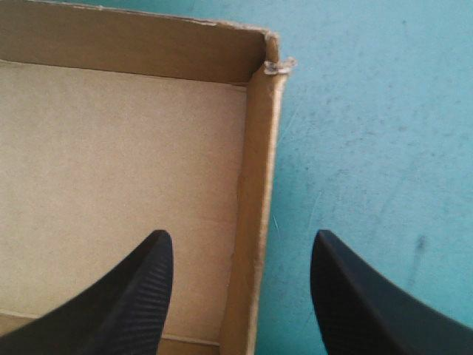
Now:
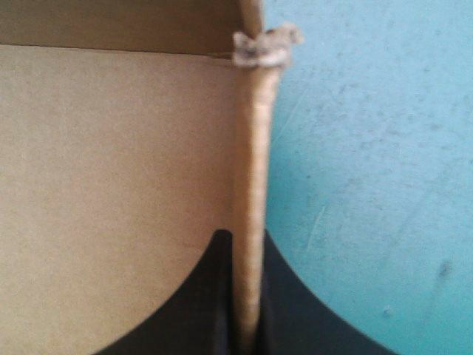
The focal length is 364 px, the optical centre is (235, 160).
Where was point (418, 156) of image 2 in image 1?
[391, 150]
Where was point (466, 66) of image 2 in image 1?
[420, 82]
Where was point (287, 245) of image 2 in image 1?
[292, 225]
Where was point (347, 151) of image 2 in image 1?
[336, 148]
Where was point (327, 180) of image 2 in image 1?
[322, 171]
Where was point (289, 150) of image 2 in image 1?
[291, 148]
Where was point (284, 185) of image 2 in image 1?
[288, 176]
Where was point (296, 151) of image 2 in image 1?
[296, 149]
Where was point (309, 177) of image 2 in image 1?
[307, 169]
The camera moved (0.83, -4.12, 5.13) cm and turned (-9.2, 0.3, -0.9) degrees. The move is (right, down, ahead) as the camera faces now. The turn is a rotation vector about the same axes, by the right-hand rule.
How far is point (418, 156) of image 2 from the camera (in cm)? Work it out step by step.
In image 1: (391, 150)
Lens distortion: small
Without the rotation = (391, 150) rotated by (9.2, -0.3, 0.9) degrees = (392, 93)
Shift in y = 93 - 156 = -63 px
Pixels from centre = 93 - 160 = -67 px
Depth = (focal length × move down - pixels from centre × move ahead) / shift = (364 × (-4.12) - (-67) × 5.13) / (-63) = (-1499.68 - (-343.71)) / (-63) = -1155.97 / (-63) = 18.3 cm
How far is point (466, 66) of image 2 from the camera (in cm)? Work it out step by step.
In image 1: (420, 82)
Lens distortion: small
Without the rotation = (420, 82) rotated by (9.2, -0.3, 0.9) degrees = (428, 22)
Shift in y = 22 - 66 = -44 px
Pixels from centre = 22 - 160 = -138 px
Depth = (focal length × move down - pixels from centre × move ahead) / shift = (364 × (-4.12) - (-138) × 5.13) / (-44) = (-1499.68 - (-707.94)) / (-44) = -791.74 / (-44) = 18.0 cm
